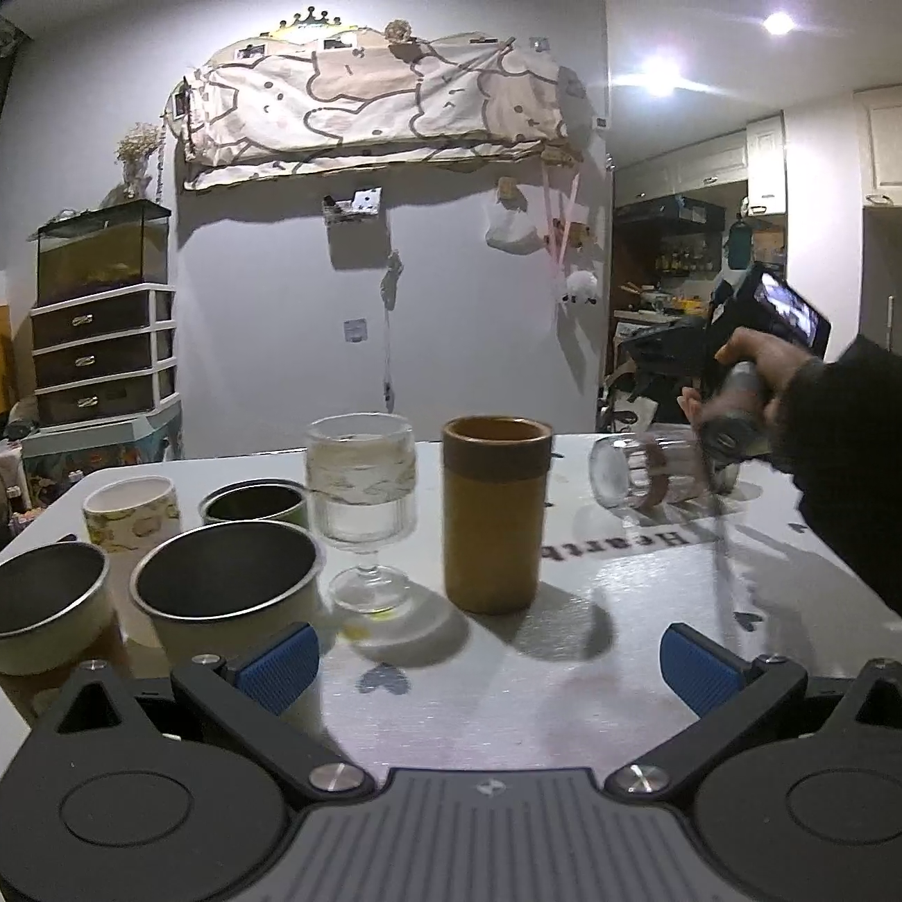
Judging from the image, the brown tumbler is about 13.7 cm long.
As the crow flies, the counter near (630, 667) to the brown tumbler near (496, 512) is 12.5 cm.
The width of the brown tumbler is 6.7 cm.
